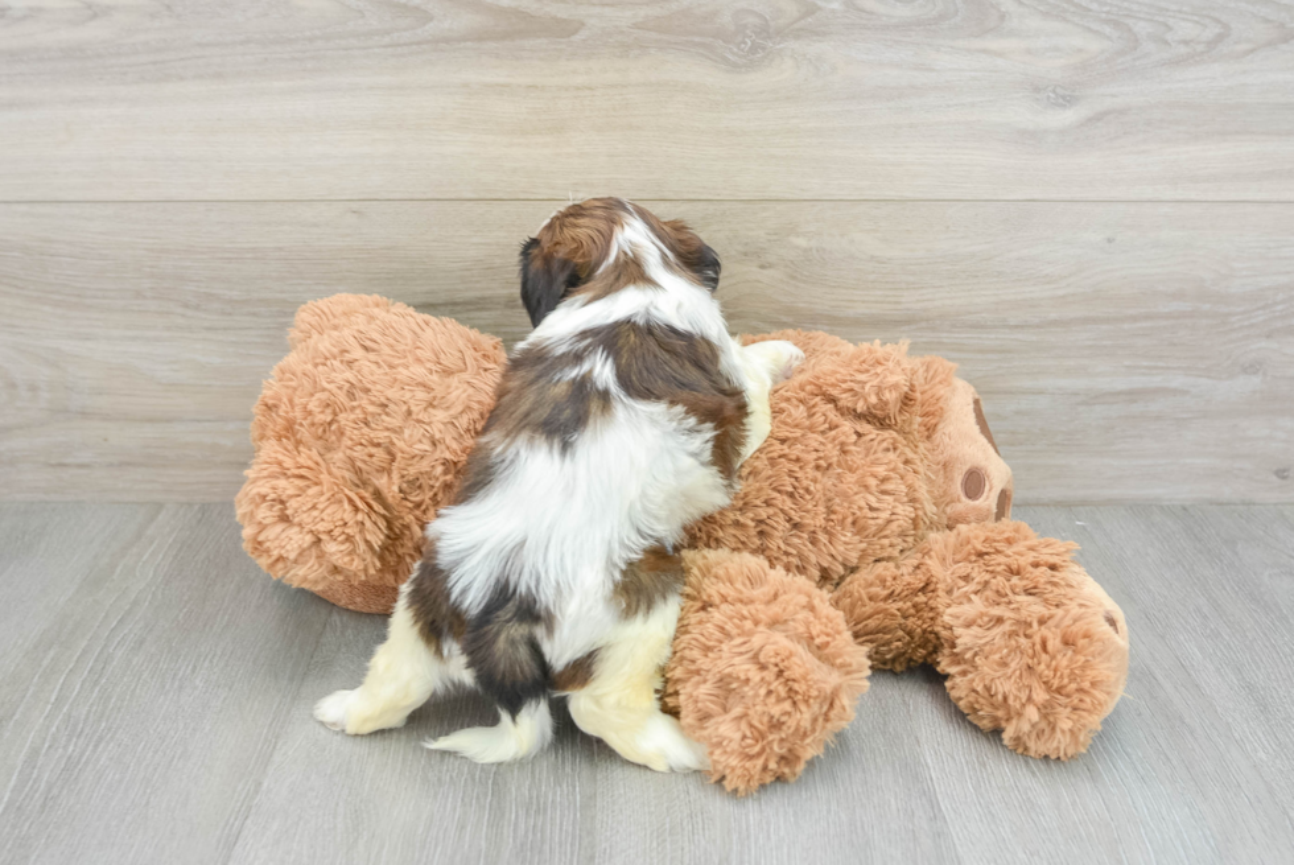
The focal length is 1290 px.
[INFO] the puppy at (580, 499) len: 25 cm
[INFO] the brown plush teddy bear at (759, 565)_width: 22 cm
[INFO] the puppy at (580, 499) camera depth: 55 cm
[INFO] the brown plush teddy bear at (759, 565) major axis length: 44 cm
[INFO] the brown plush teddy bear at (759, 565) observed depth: 62 cm
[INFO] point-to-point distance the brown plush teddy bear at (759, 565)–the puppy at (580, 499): 11 cm
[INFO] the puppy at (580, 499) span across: 10 cm
